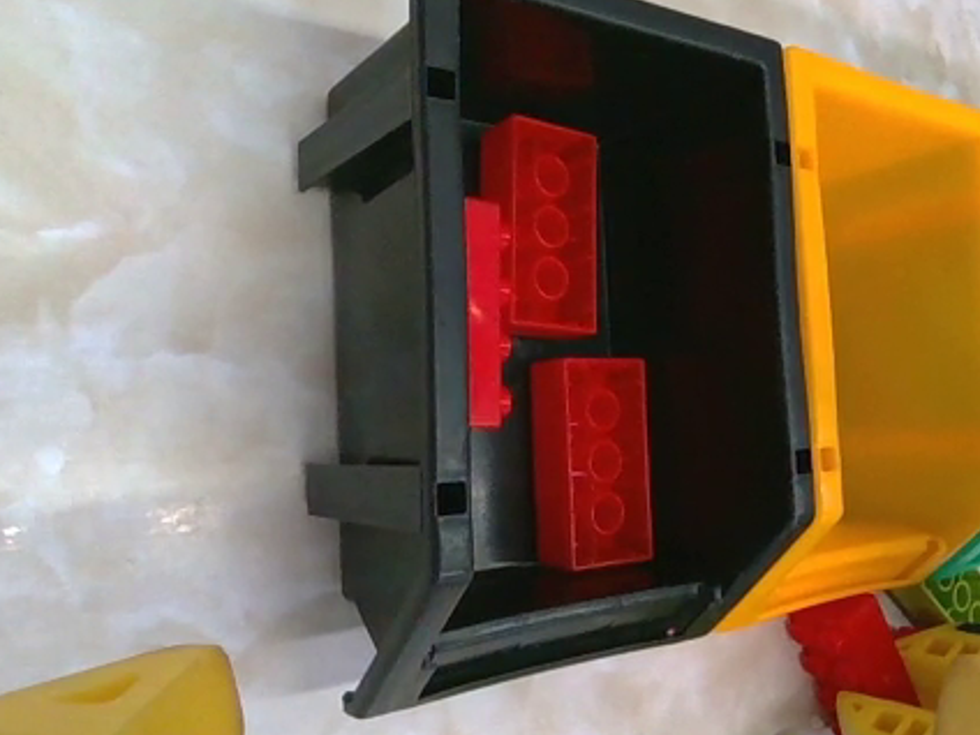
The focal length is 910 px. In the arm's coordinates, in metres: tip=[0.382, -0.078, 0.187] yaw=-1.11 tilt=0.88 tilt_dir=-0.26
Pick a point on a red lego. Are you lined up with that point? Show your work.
Red lego: pixel (592, 507)
Going straight down, the gripper lands at: (161, 586)
Offset right in the picture ≈ 0.114 m
Offset up in the picture ≈ 0.021 m
Picture right, in the arm's axes = (cos(yaw), sin(yaw)) = (cos(-1.11), sin(-1.11)) = (0.445, -0.896)
Picture up, in the arm's axes = (-sin(yaw), cos(yaw)) = (0.896, 0.445)
Move = offset right × picture right + offset up × picture up = 0.114 × (0.445, -0.896) + 0.021 × (0.896, 0.445) = (0.070, -0.093) m
New position = tip + move = (0.382, -0.078) + (0.070, -0.093) = (0.452, -0.171) m
Distance to move = √(0.070² + (-0.093)²) = 0.116 m
Lined up (within 0.02 m)? 0.116 ≥ 0.02, so no
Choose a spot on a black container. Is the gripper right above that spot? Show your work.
Black container: pixel (680, 93)
Going straight down, the gripper lands at: (161, 586)
Offset right in the picture ≈ 0.119 m
Offset up in the picture ≈ 0.144 m
Picture right, in the arm's axes = (cos(yaw), sin(yaw)) = (cos(-1.11), sin(-1.11)) = (0.445, -0.896)
Picture up, in the arm's axes = (-sin(yaw), cos(yaw)) = (0.896, 0.445)
Move = offset right × picture right + offset up × picture up = 0.119 × (0.445, -0.896) + 0.144 × (0.896, 0.445) = (0.182, -0.043) m
New position = tip + move = (0.382, -0.078) + (0.182, -0.043) = (0.564, -0.121) m
Distance to move = √(0.182² + (-0.043)²) = 0.187 m
Lined up (within 0.02 m)? 0.187 ≥ 0.02, so no
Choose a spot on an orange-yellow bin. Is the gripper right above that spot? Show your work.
Orange-yellow bin: pixel (897, 172)
Going straight down, the gripper lands at: (161, 586)
Offset right in the picture ≈ 0.243 m
Offset up in the picture ≈ 0.152 m
Picture right, in the arm's axes = (cos(yaw), sin(yaw)) = (cos(-1.11), sin(-1.11)) = (0.445, -0.896)
Picture up, in the arm's axes = (-sin(yaw), cos(yaw)) = (0.896, 0.445)
Move = offset right × picture right + offset up × picture up = 0.243 × (0.445, -0.896) + 0.152 × (0.896, 0.445) = (0.244, -0.150) m
New position = tip + move = (0.382, -0.078) + (0.244, -0.150) = (0.626, -0.228) m
Distance to move = √(0.244² + (-0.150)²) = 0.286 m
Lined up (within 0.02 m)? 0.286 ≥ 0.02, so no
